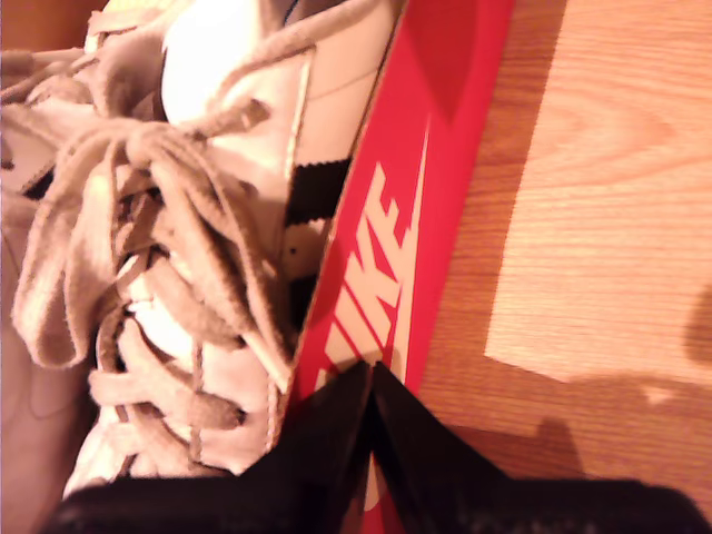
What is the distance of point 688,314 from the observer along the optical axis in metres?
0.158

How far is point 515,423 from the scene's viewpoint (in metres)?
0.165

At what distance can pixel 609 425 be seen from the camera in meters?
0.155

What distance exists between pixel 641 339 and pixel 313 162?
0.119m

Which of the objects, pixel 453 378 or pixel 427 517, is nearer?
pixel 427 517

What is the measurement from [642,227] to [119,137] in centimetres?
16.0

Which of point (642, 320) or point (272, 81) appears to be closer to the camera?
point (272, 81)

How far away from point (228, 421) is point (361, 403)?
0.034m

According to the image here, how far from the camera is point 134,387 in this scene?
0.414ft

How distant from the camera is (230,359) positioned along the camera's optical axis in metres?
0.115

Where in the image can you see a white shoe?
[167,223]

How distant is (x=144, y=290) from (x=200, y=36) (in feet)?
0.202

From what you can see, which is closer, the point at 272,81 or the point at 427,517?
the point at 427,517

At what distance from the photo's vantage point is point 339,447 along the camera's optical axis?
88 mm

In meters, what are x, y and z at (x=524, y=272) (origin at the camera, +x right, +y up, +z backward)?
(0.058, -0.002, -0.181)

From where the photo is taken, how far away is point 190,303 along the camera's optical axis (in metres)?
0.115

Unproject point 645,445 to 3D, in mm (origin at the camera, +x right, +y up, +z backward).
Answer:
(83, -53, -150)

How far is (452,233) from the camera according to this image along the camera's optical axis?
0.607ft
